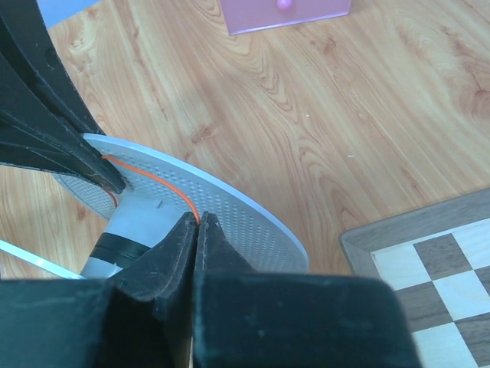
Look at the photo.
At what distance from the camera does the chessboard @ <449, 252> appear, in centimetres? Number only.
25.5
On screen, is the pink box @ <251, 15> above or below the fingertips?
above
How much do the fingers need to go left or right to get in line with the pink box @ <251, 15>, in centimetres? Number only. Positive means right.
5.7
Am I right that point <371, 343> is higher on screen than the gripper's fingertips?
no
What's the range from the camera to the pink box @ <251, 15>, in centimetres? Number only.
40.1
